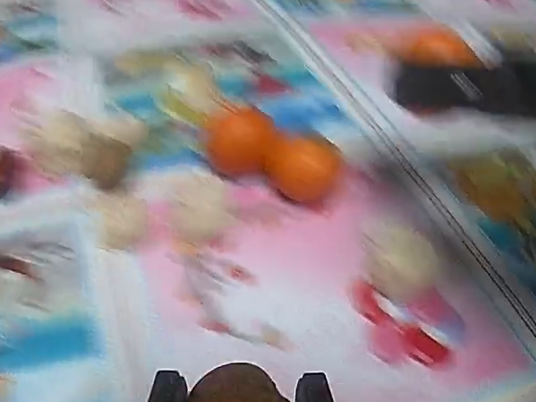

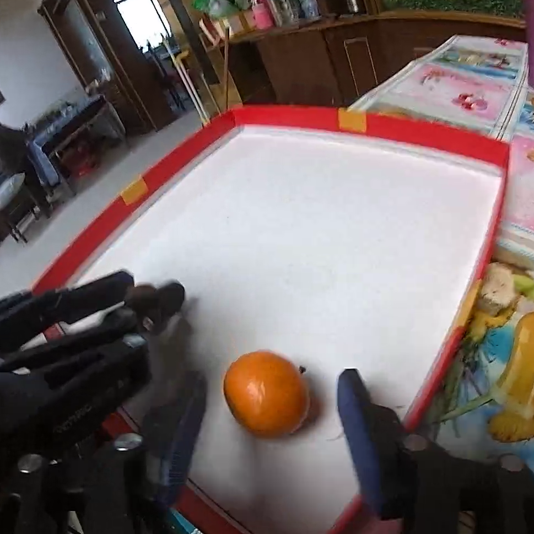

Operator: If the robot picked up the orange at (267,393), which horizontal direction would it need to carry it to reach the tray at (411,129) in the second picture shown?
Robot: Right
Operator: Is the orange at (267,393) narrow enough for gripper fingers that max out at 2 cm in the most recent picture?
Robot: No
